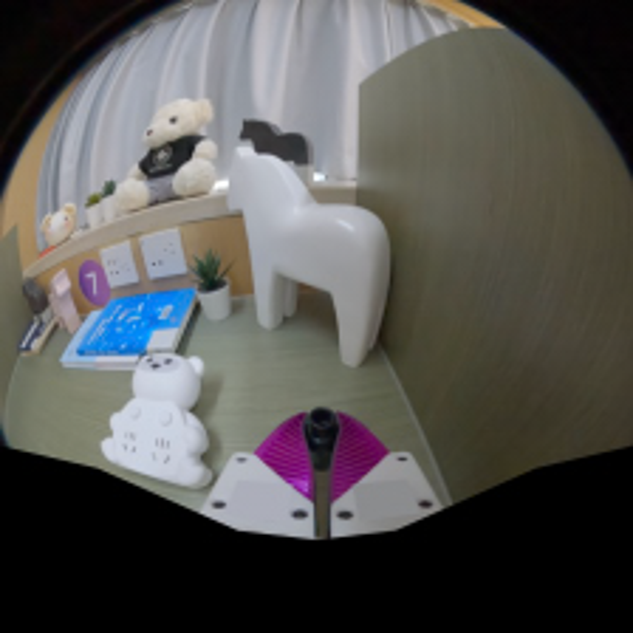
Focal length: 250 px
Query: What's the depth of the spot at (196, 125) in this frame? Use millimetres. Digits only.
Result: 323
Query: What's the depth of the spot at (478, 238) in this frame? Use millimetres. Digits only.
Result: 134
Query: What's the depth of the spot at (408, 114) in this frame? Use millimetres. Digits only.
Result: 168
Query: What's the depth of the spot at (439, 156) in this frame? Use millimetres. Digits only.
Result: 150
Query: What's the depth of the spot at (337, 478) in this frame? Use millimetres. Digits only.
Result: 82
